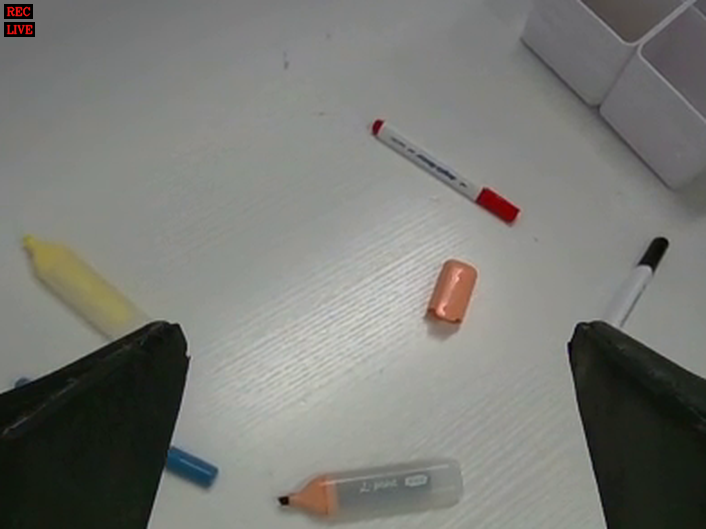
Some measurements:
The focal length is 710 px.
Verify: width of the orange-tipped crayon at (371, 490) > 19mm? Yes
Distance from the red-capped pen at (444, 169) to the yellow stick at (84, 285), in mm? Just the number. 249
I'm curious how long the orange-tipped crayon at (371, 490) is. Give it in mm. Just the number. 103
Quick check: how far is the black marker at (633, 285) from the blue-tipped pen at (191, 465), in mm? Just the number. 306
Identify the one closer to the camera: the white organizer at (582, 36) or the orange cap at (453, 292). orange cap
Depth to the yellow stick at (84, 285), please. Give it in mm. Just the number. 414
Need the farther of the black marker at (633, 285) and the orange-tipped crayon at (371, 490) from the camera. black marker
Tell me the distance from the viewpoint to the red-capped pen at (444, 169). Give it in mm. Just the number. 506
